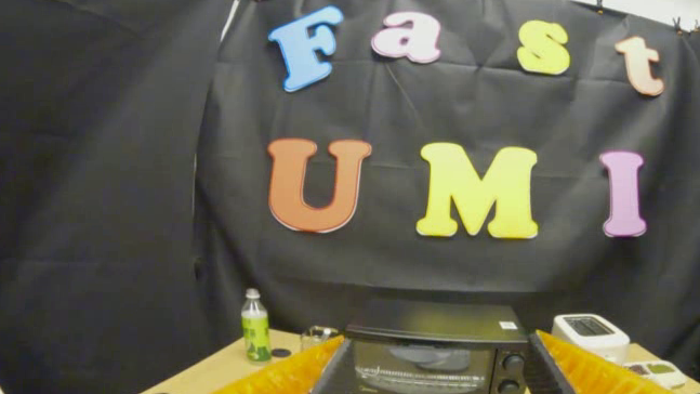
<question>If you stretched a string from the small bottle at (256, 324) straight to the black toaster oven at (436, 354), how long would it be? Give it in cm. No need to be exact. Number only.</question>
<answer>41</answer>
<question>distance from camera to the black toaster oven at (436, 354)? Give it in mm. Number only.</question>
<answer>503</answer>
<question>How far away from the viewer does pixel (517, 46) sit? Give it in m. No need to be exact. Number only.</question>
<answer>1.02</answer>
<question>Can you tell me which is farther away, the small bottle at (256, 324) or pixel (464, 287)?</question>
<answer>pixel (464, 287)</answer>
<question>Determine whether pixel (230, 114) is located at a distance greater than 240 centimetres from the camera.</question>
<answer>no</answer>
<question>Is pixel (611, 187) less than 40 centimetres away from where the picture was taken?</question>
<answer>no</answer>
